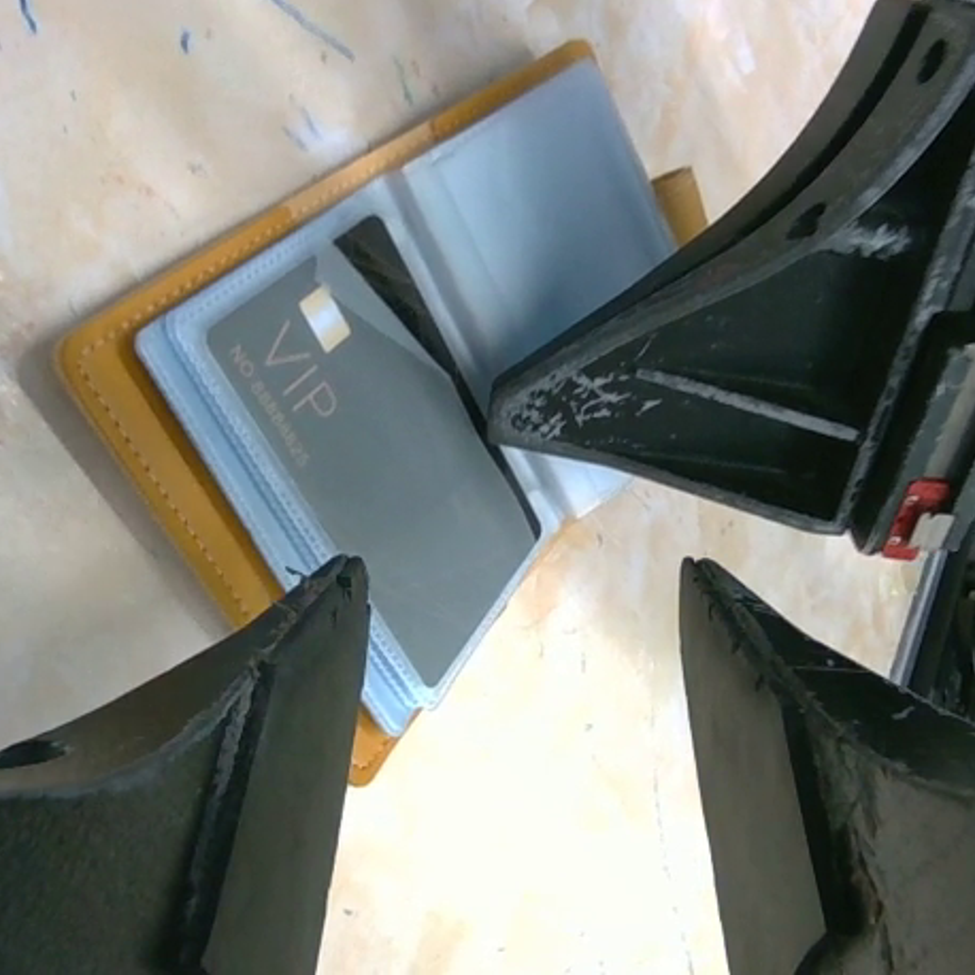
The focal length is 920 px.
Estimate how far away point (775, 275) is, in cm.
18.1
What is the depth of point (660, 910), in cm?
26.7
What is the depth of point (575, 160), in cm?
23.1
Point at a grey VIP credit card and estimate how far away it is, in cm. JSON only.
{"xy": [345, 390], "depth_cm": 17.9}
